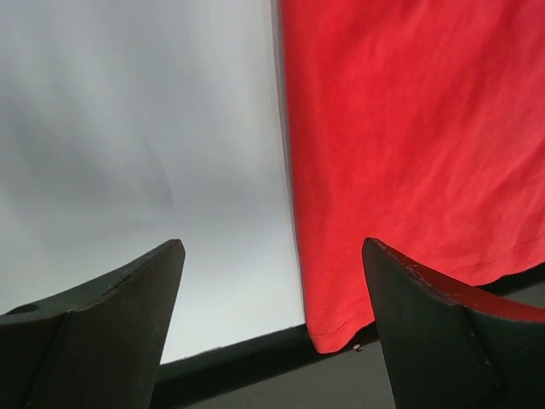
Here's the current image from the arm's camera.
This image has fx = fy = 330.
Prompt: I want to know how far pixel (348, 371) is from the camera. [millimetres]
Response: I'd estimate 253 mm.

Prompt: Depth to pixel (238, 210), please. [millimetres]
Response: Roughly 177 mm.

Prompt: What's the distance between pixel (352, 348) and pixel (238, 210), in millimetres?
Response: The distance is about 147 mm.

Prompt: From the camera, how far is pixel (123, 232), in millimetres?
Response: Looks like 161 mm.

Prompt: From this vantage point, how far off is pixel (456, 215), in millimetres?
Response: Maybe 228 mm.

Prompt: Give the depth of pixel (67, 371) relative to the camera. [millimetres]
Response: 68 mm or so.

